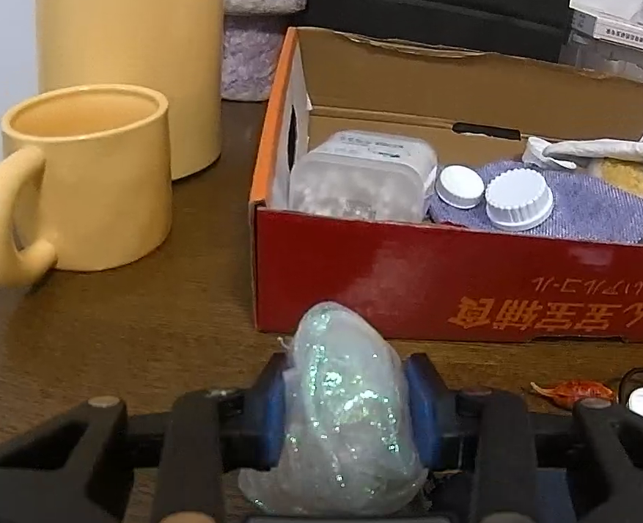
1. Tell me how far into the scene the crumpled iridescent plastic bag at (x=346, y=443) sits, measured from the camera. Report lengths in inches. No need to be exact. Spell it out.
Five inches.
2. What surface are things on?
A brown wooden tabletop
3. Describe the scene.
A gripper holds a crumpled, shiny translucent bundle in front of an open red cardboard box. The box contains a clear plastic container, white caps and a bluish-purple cloth. A yellow mug stands to the left, with a larger yellow container behind it.
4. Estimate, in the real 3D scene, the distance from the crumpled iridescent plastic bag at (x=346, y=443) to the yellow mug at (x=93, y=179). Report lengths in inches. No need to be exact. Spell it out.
Seven inches.
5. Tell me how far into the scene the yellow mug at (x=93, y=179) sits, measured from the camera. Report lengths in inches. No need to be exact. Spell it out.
Ten inches.
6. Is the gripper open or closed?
Closed around an object
